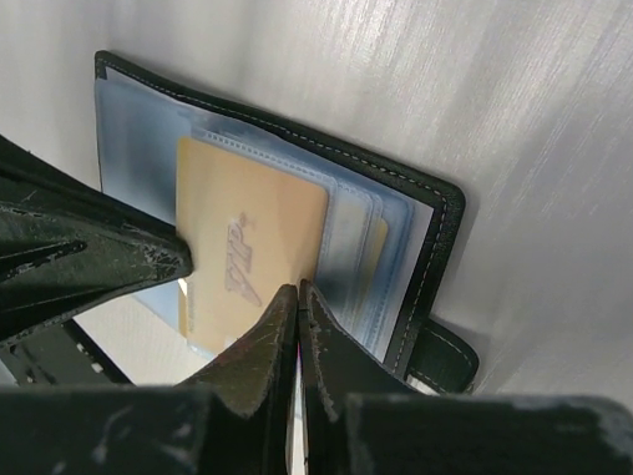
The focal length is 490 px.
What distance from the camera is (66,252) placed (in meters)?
0.158

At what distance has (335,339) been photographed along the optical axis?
10.0 centimetres

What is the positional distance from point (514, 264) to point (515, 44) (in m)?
0.051

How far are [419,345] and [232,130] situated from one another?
8.7 centimetres

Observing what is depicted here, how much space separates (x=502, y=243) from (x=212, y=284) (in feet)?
0.333

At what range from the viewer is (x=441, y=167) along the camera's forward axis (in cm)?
12.3

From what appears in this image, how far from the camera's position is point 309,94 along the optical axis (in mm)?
141

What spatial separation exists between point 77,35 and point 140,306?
0.417 ft

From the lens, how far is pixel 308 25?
133 millimetres

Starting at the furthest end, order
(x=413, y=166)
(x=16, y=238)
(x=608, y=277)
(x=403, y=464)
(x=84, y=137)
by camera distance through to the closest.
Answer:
1. (x=84, y=137)
2. (x=16, y=238)
3. (x=413, y=166)
4. (x=608, y=277)
5. (x=403, y=464)

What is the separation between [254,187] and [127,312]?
0.461ft

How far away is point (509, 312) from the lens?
12.5 centimetres

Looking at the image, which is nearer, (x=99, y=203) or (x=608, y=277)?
(x=608, y=277)

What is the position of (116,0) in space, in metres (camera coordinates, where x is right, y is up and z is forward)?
(-0.075, 0.089, 0.180)

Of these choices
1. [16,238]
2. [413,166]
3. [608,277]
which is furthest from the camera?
[16,238]

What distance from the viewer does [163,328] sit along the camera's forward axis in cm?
23.5

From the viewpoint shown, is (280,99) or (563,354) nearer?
(563,354)

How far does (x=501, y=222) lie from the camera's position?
0.118 meters

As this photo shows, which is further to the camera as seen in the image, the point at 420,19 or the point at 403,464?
the point at 420,19

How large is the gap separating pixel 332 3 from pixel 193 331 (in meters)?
0.129

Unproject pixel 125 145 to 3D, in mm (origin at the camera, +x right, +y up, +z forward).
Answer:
(-76, 36, 191)

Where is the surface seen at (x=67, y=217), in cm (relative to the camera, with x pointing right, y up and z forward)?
(-7.7, 0.6, 15.0)

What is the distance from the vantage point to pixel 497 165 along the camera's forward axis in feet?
0.377
